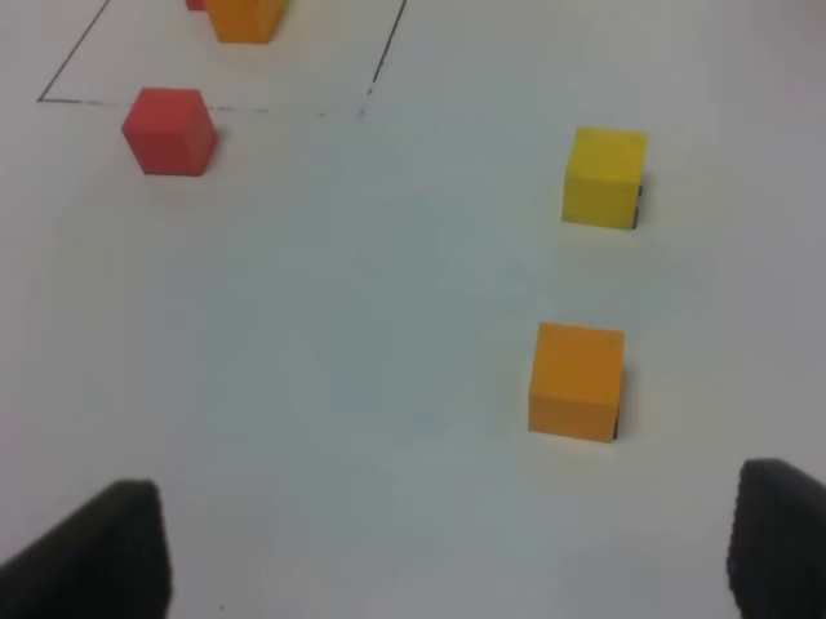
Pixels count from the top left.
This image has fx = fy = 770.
1. Is the red cube located at (171, 132)'s pixel column index in the image higher than the matte yellow cube located at (603, 177)'s?
no
2. Suppose this photo were printed on window glass so it reads correctly from indoors. Seen from outdoors, is the red cube located at (171, 132) to the left or right of the matte yellow cube located at (603, 177)?
right
